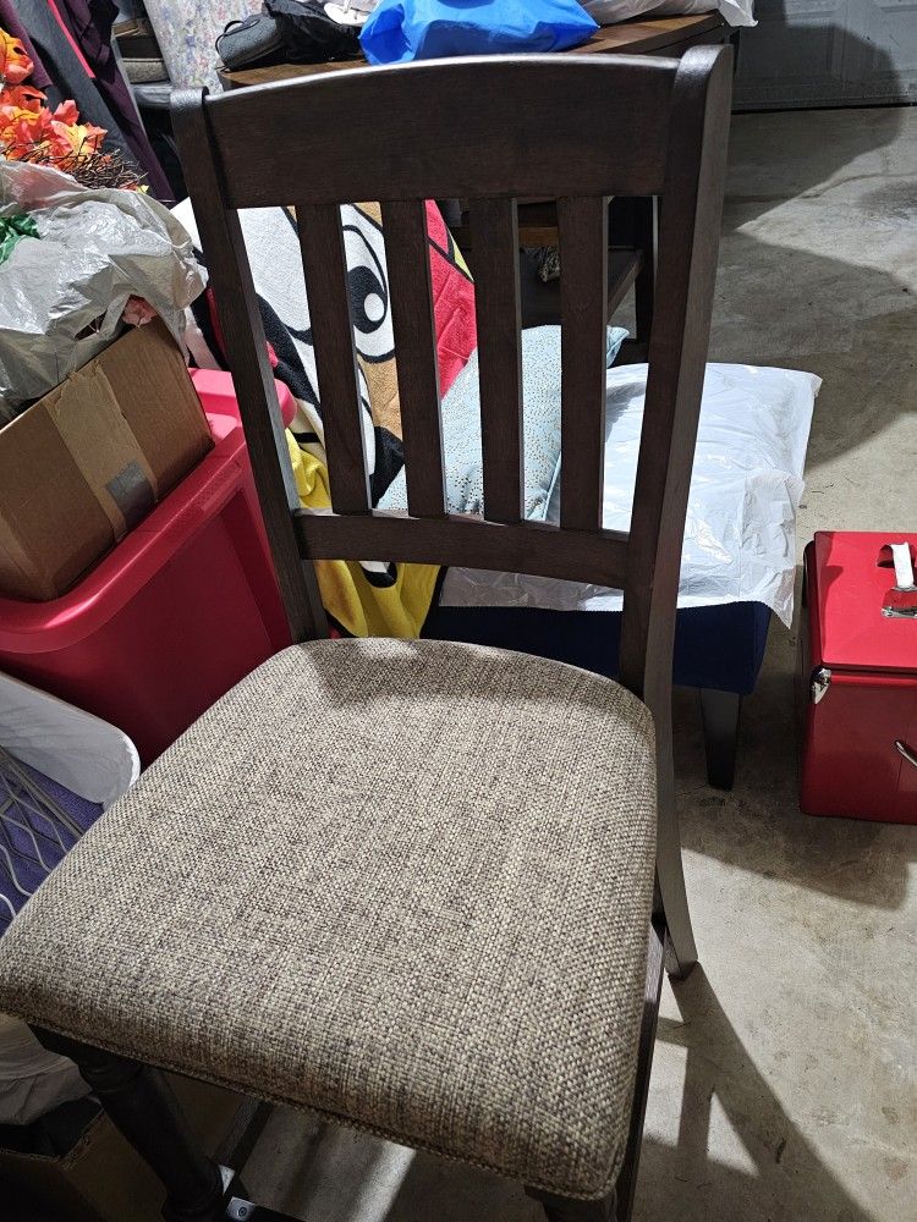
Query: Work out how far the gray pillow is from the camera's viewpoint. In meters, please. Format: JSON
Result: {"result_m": 1.70}
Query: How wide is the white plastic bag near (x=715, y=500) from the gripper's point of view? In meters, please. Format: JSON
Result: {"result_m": 0.49}
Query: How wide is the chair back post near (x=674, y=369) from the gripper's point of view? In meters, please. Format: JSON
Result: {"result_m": 0.05}
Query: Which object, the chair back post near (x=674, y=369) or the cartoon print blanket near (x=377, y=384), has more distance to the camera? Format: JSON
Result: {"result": "cartoon print blanket"}
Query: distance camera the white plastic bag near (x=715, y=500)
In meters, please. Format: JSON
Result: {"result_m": 1.71}
